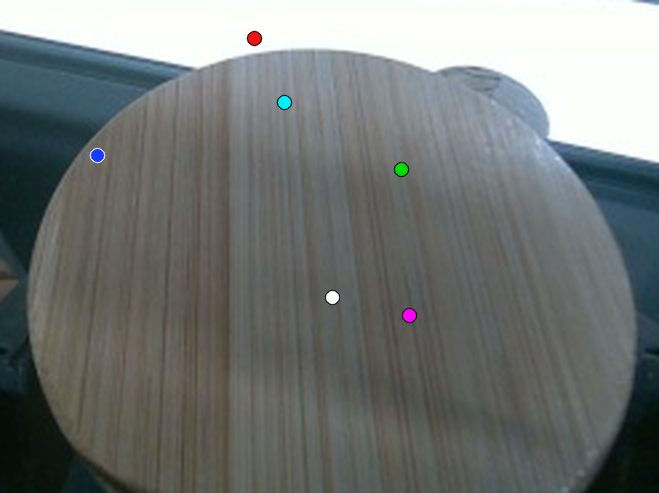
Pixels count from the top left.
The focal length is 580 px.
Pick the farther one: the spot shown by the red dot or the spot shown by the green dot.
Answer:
the spot shown by the red dot
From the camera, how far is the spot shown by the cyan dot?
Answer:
71 mm
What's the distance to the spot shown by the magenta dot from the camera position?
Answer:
59 mm
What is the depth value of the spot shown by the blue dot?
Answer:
64 mm
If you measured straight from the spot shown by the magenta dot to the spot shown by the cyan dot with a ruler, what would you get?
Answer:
30 mm
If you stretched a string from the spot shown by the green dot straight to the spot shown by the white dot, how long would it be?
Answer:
18 mm
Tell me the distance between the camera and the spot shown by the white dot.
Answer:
59 mm
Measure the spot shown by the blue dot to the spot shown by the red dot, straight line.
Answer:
180 mm
